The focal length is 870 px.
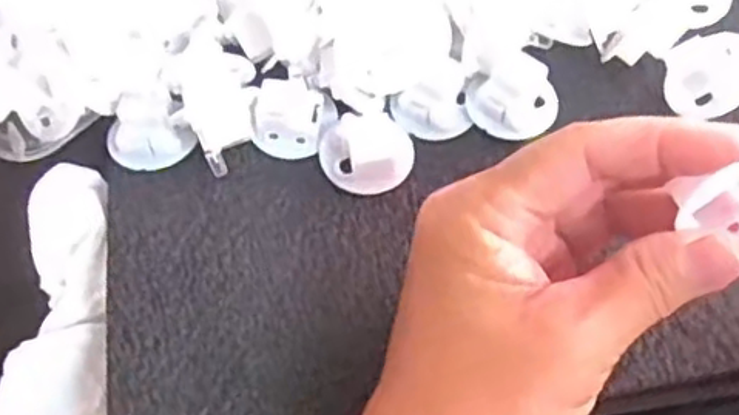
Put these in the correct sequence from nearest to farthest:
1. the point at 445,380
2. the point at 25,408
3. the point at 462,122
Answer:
1. the point at 445,380
2. the point at 25,408
3. the point at 462,122

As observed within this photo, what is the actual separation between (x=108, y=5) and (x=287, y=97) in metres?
0.08

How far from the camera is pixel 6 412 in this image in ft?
0.93

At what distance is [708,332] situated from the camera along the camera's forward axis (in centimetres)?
27.6

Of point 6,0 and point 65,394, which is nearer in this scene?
point 65,394

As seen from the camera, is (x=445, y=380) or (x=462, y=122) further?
(x=462, y=122)

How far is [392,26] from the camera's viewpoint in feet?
1.04

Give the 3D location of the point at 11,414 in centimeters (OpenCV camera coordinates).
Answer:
(-11.6, 6.7, 28.4)

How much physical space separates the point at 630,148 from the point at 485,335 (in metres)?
0.06

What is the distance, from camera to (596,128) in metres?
0.23

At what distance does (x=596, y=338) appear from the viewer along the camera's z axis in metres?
0.22

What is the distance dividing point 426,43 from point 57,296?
15.6 cm

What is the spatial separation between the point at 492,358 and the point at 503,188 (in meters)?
0.04

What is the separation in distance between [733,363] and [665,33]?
12.0 cm

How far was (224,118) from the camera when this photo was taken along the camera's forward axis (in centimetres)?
30.4

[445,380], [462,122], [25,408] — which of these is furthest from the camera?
[462,122]

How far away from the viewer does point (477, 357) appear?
0.22 meters

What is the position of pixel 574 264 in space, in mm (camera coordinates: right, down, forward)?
(63, 18, 266)

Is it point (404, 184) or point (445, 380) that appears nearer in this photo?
point (445, 380)

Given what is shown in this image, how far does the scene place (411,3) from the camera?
12.51 inches

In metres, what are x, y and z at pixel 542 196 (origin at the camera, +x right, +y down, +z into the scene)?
(0.046, -0.003, 0.230)

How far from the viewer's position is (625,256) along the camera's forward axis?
233 mm

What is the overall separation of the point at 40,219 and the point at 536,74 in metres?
0.18
